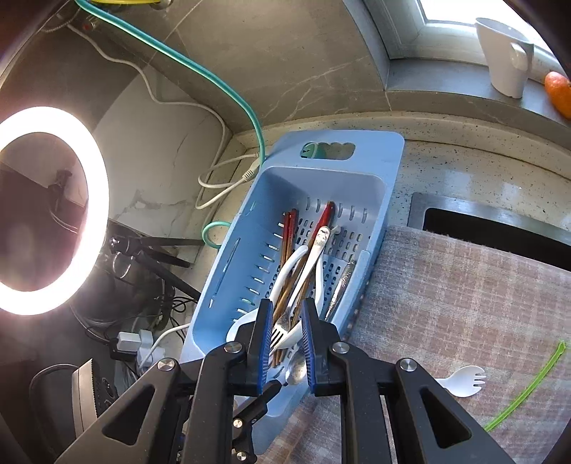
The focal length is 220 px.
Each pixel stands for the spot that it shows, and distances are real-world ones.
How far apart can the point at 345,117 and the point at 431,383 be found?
1.147ft

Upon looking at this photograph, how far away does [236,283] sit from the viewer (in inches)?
11.83

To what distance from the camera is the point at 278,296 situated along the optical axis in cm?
28.2

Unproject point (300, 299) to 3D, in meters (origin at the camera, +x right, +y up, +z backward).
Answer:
(0.017, -0.063, -0.269)

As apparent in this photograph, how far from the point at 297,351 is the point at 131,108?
18.95 inches

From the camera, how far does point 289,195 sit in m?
0.320

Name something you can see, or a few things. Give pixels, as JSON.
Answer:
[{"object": "fork", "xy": [280, 330]}, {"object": "green pick", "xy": [530, 389]}]

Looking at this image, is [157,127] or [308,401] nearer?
[308,401]

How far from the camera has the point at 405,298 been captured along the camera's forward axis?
0.188 meters

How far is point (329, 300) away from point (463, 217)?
198 mm

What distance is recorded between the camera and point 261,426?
0.550 feet

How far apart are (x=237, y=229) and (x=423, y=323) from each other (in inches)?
9.52

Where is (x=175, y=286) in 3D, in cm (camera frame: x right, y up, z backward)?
(-18.8, -6.4, -33.5)

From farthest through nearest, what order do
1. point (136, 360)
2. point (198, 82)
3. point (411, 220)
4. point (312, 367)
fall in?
point (136, 360) → point (198, 82) → point (411, 220) → point (312, 367)

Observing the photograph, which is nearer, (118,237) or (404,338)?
(404,338)

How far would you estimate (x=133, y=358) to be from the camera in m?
0.375

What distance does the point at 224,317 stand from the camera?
0.978 feet

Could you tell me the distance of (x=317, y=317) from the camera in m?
0.100
